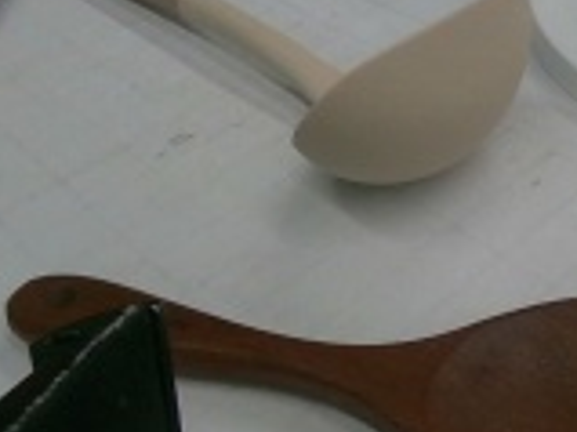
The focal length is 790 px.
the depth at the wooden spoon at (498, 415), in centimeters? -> 17.0
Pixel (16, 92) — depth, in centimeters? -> 34.4
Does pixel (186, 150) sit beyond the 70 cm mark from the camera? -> Nope.
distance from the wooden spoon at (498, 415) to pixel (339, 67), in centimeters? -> 18.1
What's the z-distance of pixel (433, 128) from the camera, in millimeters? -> 218
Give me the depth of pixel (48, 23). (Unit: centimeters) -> 38.6
